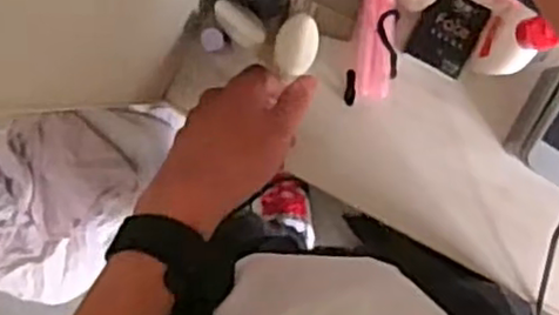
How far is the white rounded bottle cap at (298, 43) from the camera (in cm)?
51.2
